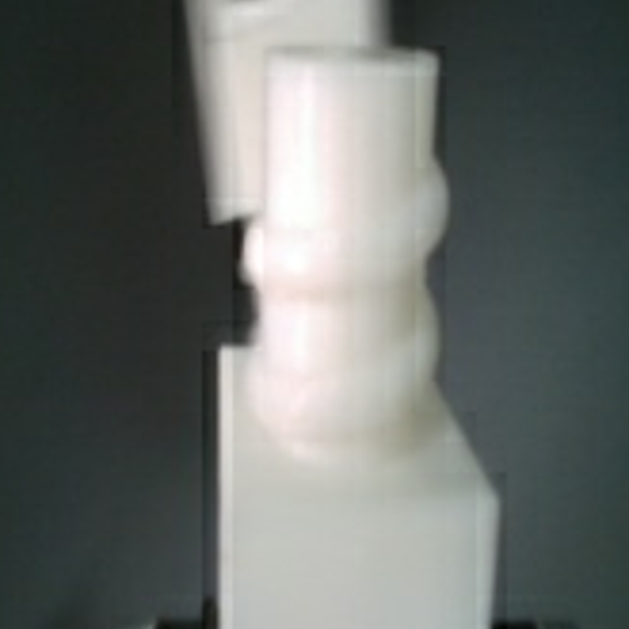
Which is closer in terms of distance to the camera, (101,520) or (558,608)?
(101,520)

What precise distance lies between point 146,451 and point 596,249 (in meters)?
0.12

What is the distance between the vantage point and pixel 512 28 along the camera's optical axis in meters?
0.15

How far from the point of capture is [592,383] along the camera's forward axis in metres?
0.17

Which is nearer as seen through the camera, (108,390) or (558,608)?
(108,390)

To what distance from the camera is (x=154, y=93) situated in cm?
13.8

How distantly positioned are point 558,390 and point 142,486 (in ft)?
0.36

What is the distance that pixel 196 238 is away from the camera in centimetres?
14.4

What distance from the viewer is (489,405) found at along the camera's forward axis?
162mm

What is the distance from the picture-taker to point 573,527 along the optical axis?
0.559 ft

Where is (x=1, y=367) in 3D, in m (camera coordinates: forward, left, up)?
(0.141, 0.074, -0.007)

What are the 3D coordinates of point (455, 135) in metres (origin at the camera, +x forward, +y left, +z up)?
(0.151, -0.035, 0.025)

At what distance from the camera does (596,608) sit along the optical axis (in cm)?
17.5

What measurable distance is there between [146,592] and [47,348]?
0.139ft

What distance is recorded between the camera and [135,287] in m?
0.14

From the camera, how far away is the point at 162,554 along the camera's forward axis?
15.2 centimetres

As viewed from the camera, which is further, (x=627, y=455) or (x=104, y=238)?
(x=627, y=455)

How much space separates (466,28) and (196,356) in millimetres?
80

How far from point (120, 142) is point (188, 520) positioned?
0.06 metres

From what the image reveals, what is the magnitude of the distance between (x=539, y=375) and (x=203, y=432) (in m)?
0.09

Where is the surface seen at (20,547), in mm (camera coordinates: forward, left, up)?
(147, 73, -32)
